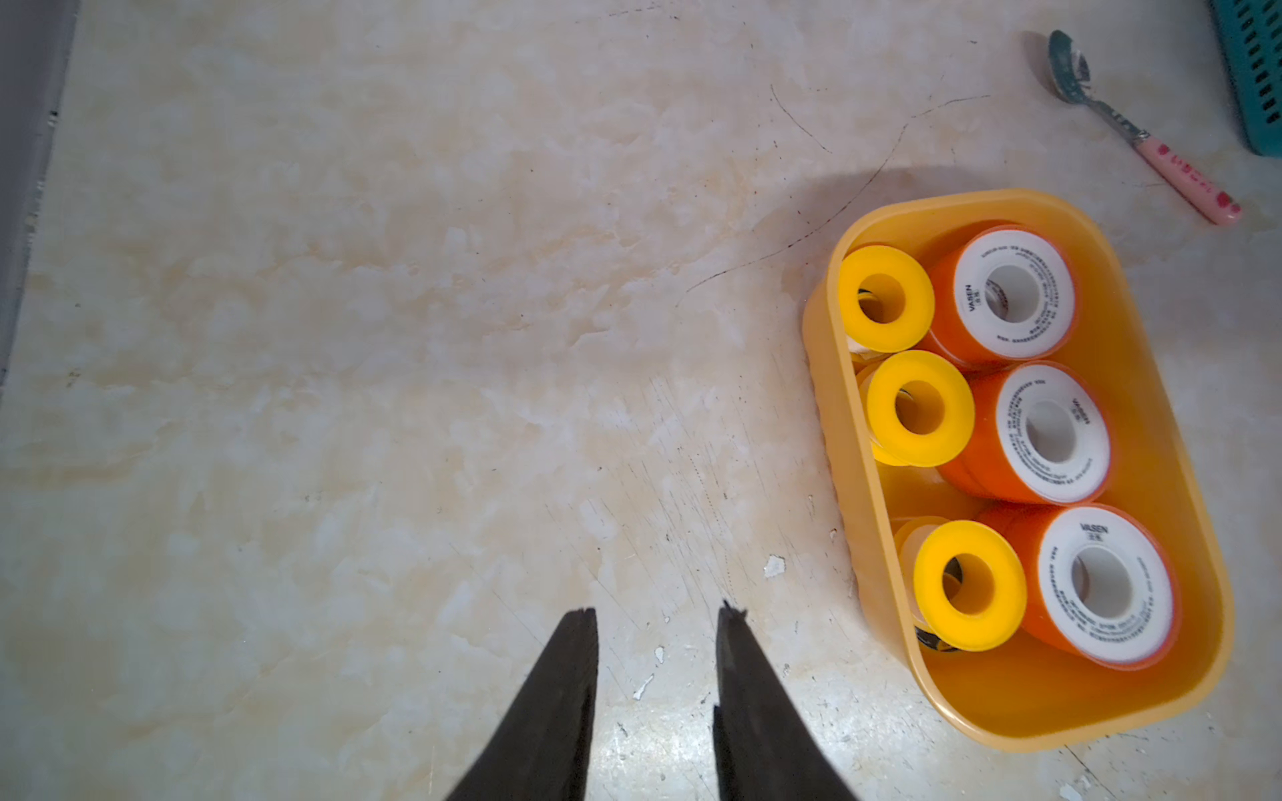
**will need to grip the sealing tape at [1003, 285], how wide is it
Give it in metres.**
Approximately 0.075 m

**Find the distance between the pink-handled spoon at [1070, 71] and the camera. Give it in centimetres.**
Approximately 32.0 cm

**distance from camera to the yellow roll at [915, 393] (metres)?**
Approximately 0.246 m

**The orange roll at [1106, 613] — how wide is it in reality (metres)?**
Approximately 0.075 m

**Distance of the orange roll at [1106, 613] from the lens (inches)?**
Approximately 8.6 in

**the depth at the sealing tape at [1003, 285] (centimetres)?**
Approximately 25.3 cm

